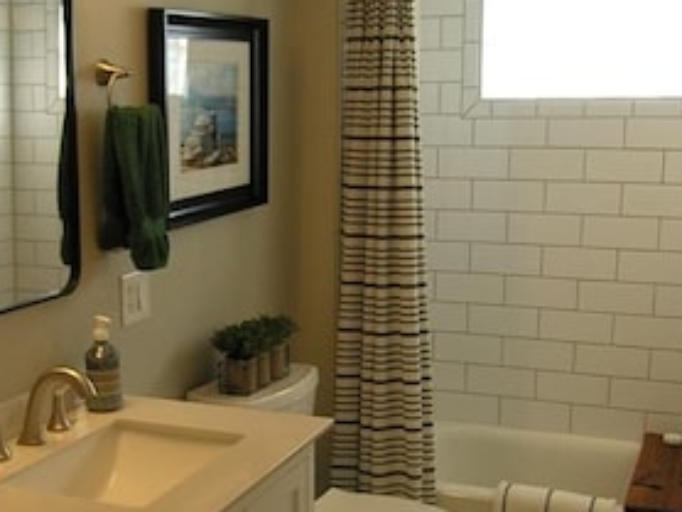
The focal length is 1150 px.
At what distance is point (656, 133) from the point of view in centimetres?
415

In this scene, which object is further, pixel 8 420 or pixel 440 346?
pixel 440 346

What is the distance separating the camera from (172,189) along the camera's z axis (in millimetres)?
2885

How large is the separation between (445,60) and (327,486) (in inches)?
64.6

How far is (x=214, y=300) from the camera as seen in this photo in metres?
3.15

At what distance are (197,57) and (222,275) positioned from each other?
1.98 ft

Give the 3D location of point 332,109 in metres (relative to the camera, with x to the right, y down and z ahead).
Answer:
(-0.03, -0.45, 3.64)

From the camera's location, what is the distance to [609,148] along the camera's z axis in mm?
4202

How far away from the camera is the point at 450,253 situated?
442cm

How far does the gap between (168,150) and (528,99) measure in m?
1.83

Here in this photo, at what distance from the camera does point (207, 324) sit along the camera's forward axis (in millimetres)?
3101

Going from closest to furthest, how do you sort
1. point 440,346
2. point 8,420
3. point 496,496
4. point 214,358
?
point 8,420, point 214,358, point 496,496, point 440,346

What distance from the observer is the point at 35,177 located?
231cm

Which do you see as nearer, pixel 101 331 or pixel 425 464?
pixel 101 331

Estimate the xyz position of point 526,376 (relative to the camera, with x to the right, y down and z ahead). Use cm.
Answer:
(68, 45, 438)

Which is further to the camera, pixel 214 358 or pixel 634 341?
pixel 634 341

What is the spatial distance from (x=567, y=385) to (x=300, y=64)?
62.5 inches

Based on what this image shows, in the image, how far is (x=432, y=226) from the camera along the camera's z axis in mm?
4431

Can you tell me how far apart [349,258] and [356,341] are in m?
0.26

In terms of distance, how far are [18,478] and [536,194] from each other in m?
2.66

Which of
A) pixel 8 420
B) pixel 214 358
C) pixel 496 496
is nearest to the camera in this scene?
pixel 8 420

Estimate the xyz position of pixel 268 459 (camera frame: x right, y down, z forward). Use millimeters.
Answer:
(-138, 388, 2180)

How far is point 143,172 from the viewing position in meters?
2.56
